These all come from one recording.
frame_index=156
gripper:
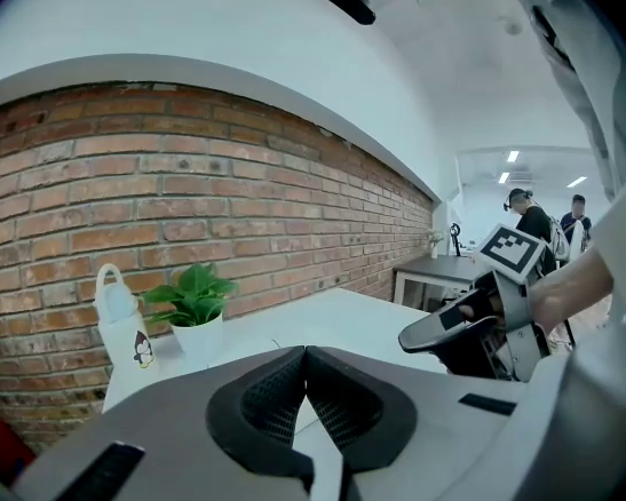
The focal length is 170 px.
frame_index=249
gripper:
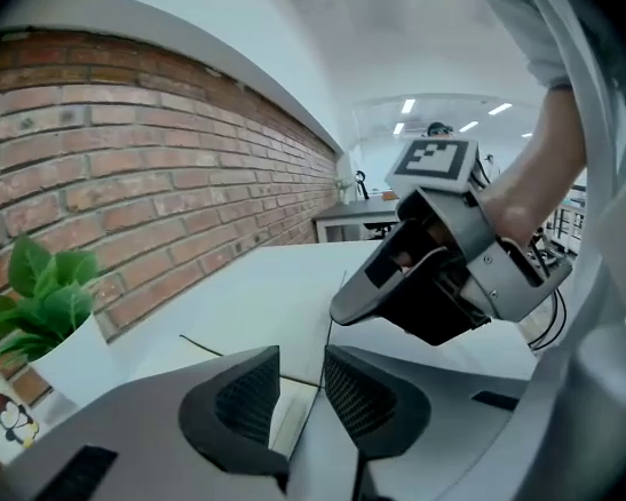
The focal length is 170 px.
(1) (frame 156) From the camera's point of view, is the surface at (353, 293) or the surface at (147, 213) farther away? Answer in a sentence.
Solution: That would be the surface at (353, 293).
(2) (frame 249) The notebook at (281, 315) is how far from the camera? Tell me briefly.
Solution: About 243 mm.
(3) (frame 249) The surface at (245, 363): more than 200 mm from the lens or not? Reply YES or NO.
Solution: NO
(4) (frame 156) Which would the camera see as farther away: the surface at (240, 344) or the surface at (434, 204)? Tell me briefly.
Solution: The surface at (434, 204), by depth.
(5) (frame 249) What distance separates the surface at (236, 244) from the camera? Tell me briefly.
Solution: About 556 mm from the camera.
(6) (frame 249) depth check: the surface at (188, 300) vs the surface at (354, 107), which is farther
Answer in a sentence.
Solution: The surface at (354, 107) is further away.
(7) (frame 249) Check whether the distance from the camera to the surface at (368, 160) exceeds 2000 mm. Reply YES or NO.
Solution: YES
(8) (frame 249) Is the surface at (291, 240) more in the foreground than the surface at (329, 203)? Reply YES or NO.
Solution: YES
